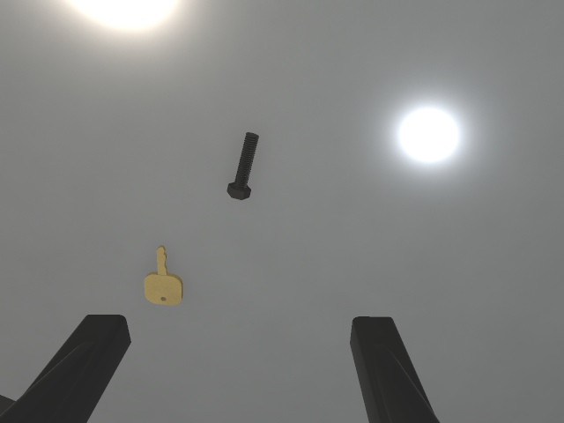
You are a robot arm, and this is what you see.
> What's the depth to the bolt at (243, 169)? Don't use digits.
Nineteen centimetres
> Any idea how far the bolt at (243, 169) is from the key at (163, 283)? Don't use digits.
Eleven centimetres
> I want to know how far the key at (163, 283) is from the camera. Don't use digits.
Twenty-four centimetres
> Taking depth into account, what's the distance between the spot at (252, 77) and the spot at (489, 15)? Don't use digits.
Twelve centimetres
